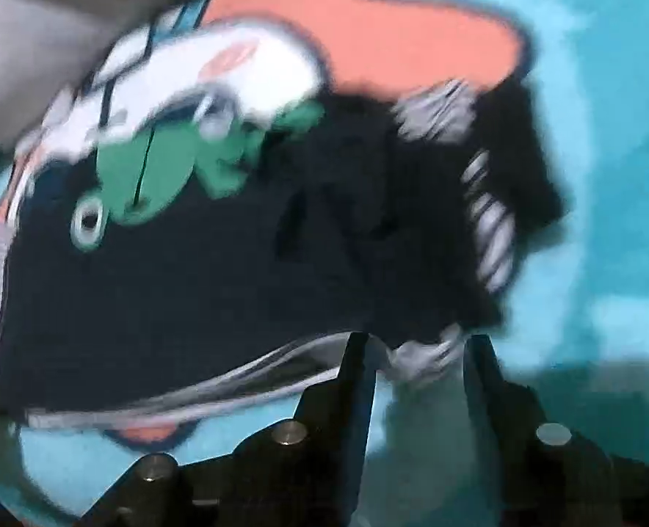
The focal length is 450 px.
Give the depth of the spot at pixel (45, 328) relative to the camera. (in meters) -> 0.249 m.
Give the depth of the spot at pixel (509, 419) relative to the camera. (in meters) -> 0.082 m.
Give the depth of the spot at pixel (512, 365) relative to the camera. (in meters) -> 0.136 m.
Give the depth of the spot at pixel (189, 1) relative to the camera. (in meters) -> 0.319 m.
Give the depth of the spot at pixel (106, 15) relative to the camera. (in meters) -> 0.339 m.
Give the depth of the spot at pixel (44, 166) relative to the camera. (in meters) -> 0.333 m.
